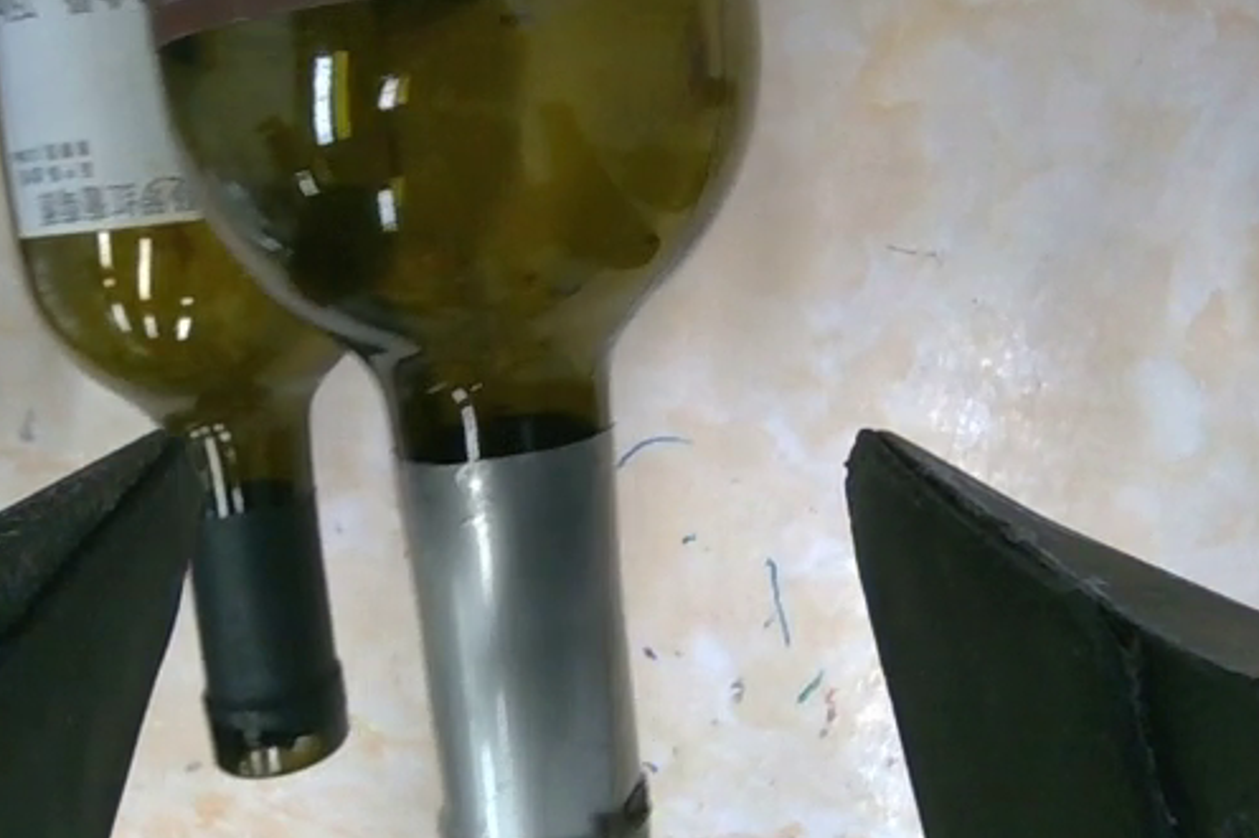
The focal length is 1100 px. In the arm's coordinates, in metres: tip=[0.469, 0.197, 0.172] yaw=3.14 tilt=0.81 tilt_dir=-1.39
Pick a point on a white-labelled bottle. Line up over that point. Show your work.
White-labelled bottle: pixel (110, 171)
Where the gripper would land: (522, 453)
Offset right in the image ≈ -0.078 m
Offset up in the image ≈ 0.040 m
Image right, in the arm's axes = (cos(yaw), sin(yaw)) = (cos(3.14), sin(3.14)) = (-1.000, 0.002)
Image up, in the arm's axes = (-sin(yaw), cos(yaw)) = (-0.002, -1.000)
Move = offset right · image right + offset up · image up = -0.078 · (-1.000, 0.002) + 0.040 · (-0.002, -1.000) = (0.078, -0.040) m
Target = tip + move = (0.469, 0.197) + (0.078, -0.040) = (0.547, 0.157) m
Distance to move = √(0.078² + (-0.040)²) = 0.088 m
Lined up before the move (within 0.02 m)? 0.088 ≥ 0.02, so no
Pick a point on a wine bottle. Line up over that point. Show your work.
Wine bottle: pixel (465, 171)
Where the gripper would land: (522, 453)
Offset right in the image ≈ 0.000 m
Offset up in the image ≈ 0.037 m
Image right, in the arm's axes = (cos(yaw), sin(yaw)) = (cos(3.14), sin(3.14)) = (-1.000, 0.002)
Image up, in the arm's axes = (-sin(yaw), cos(yaw)) = (-0.002, -1.000)
Move = offset right · image right + offset up · image up = 0.000 · (-1.000, 0.002) + 0.037 · (-0.002, -1.000) = (0.000, -0.037) m
Target = tip + move = (0.469, 0.197) + (0.000, -0.037) = (0.469, 0.160) m
Distance to move = √(0.000² + (-0.037)²) = 0.037 m
Lined up before the move (within 0.02 m)? 0.037 ≥ 0.02, so no
